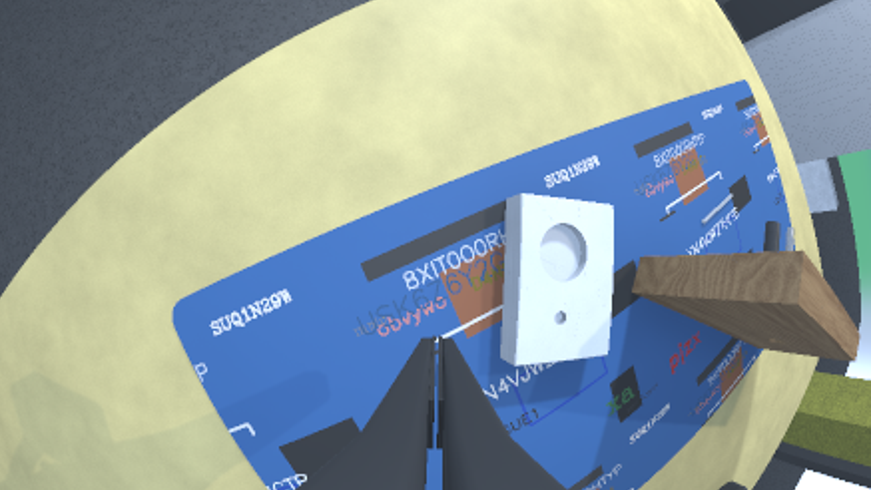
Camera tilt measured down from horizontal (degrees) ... 75°
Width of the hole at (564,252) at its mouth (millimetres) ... 29 millimeters
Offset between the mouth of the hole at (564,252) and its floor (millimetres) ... 6 millimeters
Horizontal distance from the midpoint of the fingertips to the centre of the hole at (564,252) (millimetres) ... 83 millimeters
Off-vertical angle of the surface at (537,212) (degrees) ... 90°
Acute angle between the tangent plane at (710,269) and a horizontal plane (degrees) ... 90°
